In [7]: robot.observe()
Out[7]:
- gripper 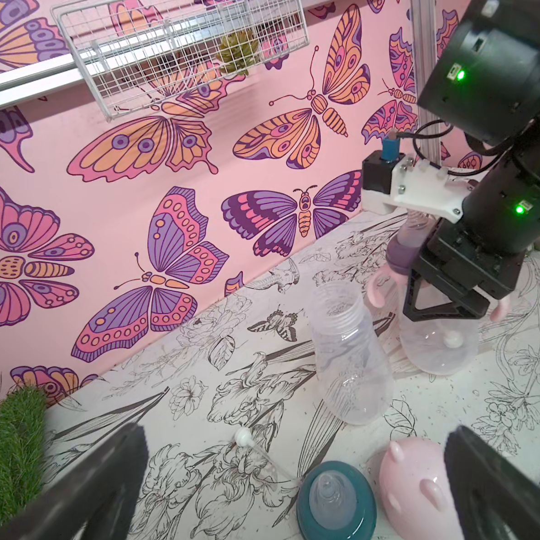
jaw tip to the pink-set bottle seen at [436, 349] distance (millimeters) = 276
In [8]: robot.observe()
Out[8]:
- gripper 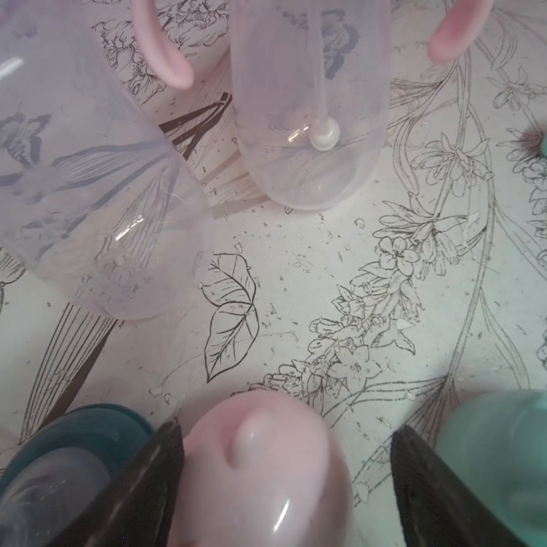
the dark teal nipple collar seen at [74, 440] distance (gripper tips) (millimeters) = 87
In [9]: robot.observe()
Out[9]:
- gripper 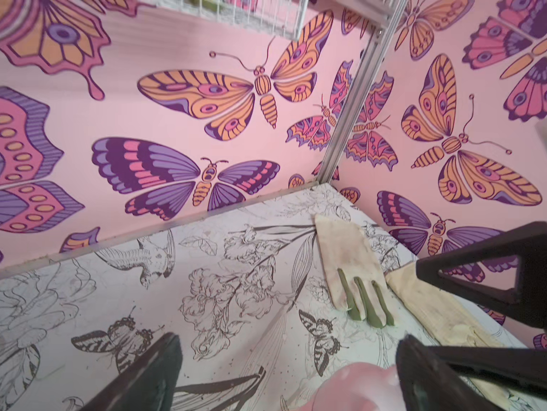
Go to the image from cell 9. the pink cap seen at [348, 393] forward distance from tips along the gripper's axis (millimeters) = 32
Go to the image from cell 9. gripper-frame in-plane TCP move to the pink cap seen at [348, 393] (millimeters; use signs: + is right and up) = 40, -89
